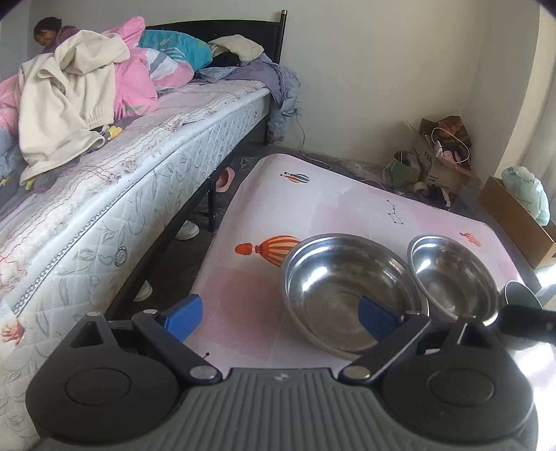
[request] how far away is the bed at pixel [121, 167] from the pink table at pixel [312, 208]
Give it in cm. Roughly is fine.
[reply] approx 35 cm
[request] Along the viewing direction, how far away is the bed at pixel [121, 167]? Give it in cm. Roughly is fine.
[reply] 40 cm, roughly.
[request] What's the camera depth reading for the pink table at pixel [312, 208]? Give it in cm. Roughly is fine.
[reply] It's 43 cm away.
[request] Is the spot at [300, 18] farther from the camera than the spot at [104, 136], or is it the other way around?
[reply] The spot at [300, 18], I'd say.
